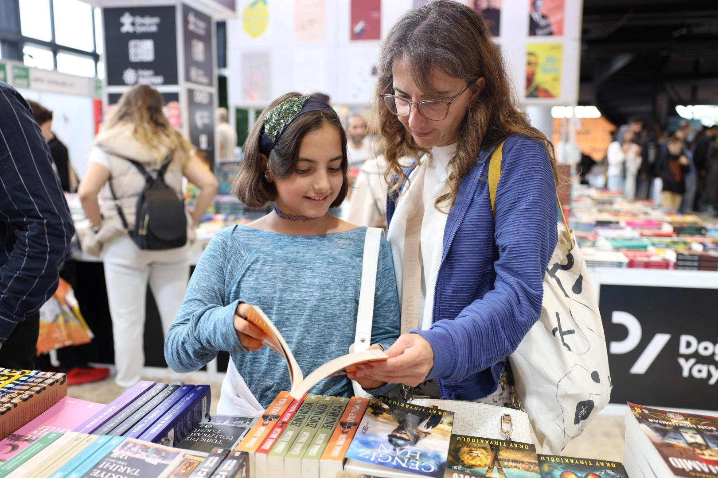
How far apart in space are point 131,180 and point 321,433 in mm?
2488

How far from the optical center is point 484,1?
515 centimetres

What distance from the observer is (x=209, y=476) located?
2.53ft

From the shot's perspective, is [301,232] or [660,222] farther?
[660,222]

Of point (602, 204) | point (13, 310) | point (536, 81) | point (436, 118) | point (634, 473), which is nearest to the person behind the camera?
point (634, 473)

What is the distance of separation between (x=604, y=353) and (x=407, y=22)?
2.82 ft

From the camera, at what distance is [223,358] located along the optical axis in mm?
3537

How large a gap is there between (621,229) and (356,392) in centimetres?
347

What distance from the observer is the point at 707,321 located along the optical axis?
2965 mm

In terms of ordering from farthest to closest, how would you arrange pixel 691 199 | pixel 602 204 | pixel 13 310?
1. pixel 691 199
2. pixel 602 204
3. pixel 13 310

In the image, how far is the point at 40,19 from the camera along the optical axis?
898 cm

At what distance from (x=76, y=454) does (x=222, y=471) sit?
0.78 feet

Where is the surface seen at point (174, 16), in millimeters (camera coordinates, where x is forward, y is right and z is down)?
(4812, -1632, -1978)

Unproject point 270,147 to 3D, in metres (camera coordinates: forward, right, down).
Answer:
(1.25, -0.20, -0.21)

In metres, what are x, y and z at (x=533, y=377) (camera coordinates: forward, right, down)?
(1.21, 0.39, 0.31)

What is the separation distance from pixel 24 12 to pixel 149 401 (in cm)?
979

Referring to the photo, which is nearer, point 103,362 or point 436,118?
point 436,118

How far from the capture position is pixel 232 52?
5746mm

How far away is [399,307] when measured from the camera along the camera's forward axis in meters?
1.26

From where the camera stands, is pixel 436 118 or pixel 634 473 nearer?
pixel 634 473

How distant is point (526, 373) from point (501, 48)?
76cm

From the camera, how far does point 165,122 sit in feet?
10.1

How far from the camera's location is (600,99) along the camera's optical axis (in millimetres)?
21750
